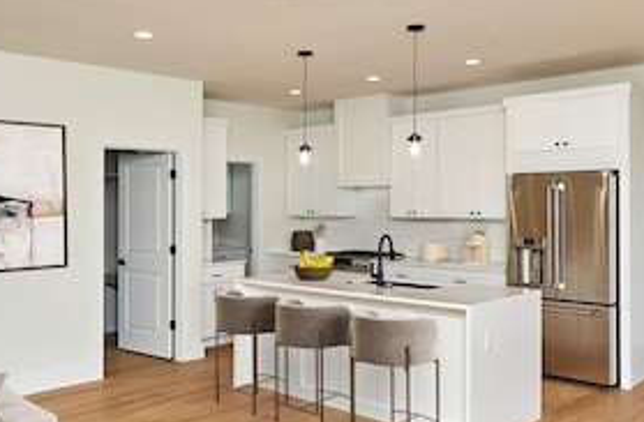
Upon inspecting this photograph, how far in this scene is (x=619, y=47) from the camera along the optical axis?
17.1ft

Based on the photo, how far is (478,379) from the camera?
4.11 m

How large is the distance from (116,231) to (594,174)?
4.82 m

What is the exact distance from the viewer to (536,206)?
5.91 meters

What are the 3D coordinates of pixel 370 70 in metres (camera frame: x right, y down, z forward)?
(0.42, -1.23, 6.05)

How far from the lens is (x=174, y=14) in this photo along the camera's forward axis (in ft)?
13.7

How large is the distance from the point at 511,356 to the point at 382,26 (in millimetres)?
2279

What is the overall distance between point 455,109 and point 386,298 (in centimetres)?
321

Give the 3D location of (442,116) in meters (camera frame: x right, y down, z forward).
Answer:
(1.17, -0.94, 6.84)

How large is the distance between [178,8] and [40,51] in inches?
67.7

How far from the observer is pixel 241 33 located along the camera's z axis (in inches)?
183

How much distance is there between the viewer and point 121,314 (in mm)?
7006

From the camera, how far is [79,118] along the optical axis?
18.4 ft

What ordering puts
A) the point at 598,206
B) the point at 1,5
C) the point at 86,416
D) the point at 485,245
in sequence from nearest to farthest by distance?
1. the point at 1,5
2. the point at 86,416
3. the point at 598,206
4. the point at 485,245

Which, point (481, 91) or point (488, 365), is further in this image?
point (481, 91)

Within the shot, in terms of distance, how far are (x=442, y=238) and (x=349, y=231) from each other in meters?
1.19

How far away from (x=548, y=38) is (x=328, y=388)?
2931 mm

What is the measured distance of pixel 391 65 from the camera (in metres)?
5.85

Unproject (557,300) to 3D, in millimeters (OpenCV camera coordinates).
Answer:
(1955, 750, 5812)

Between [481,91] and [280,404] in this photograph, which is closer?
[280,404]

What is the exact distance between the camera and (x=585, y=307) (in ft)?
18.6

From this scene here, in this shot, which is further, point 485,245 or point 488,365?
point 485,245

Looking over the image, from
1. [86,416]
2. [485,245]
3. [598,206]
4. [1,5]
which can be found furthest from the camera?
[485,245]
